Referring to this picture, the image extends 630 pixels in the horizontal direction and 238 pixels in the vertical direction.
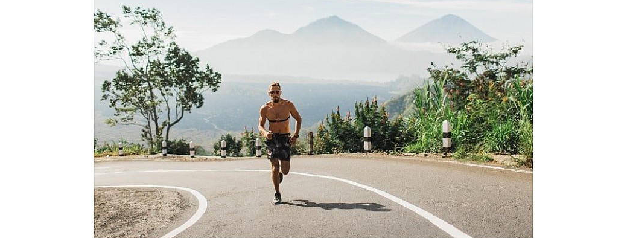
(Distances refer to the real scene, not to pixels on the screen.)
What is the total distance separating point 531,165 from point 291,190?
163 inches

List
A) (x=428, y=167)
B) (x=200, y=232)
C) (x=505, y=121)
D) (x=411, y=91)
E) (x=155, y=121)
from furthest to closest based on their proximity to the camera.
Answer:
1. (x=155, y=121)
2. (x=411, y=91)
3. (x=505, y=121)
4. (x=428, y=167)
5. (x=200, y=232)

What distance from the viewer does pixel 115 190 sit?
923cm

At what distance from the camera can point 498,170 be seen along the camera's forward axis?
8.97 m

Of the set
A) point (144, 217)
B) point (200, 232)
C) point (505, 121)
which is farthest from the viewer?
point (505, 121)

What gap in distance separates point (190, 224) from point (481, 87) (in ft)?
36.0

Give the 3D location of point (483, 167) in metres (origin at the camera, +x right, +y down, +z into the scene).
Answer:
(2.97, 0.85, 9.59)

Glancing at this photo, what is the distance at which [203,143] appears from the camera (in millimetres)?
24052

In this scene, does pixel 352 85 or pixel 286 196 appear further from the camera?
pixel 352 85

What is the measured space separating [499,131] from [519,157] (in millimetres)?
1864

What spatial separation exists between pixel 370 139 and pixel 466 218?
905 centimetres

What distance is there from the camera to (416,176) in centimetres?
901

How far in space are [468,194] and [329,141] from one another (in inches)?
406

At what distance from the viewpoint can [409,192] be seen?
7.46m

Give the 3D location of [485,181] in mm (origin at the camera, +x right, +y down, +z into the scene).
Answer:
(2509, 919, 7994)

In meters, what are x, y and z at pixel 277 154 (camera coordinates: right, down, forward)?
(-0.48, 0.45, 6.84)

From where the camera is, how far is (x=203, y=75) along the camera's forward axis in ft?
88.5

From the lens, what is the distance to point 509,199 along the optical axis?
6677 mm

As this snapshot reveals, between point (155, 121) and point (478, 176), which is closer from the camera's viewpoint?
point (478, 176)

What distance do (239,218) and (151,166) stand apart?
33.0 ft

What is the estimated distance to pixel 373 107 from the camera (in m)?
16.3

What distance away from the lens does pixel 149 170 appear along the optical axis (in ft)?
46.4

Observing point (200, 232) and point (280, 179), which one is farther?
point (280, 179)
